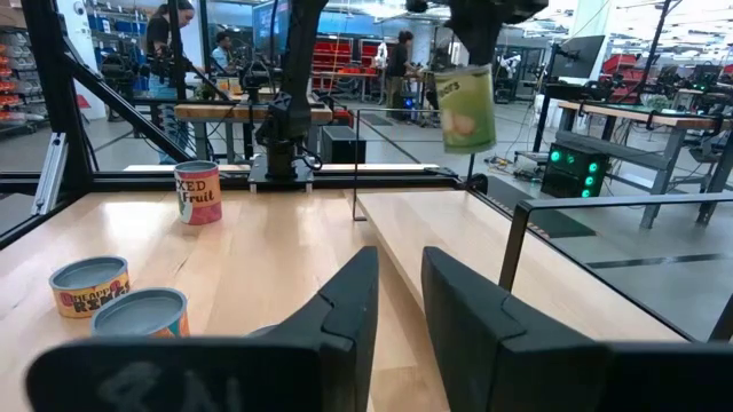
**Question:** Raising the minimum range of a depth filter until one of the colourful can @ <146, 314> or the green-labelled can @ <464, 87> is dropped, which goes first?
**Answer:** the colourful can

**Question:** In the camera view, does sliding the green-labelled can @ <464, 87> away from the colourful can @ <146, 314> mean moving it left or right?
**Answer:** right

**Question:** Which side edge of the image is the colourful can @ <146, 314> not nearer to than the green-labelled can @ <464, 87>, left or right?
**Answer:** right

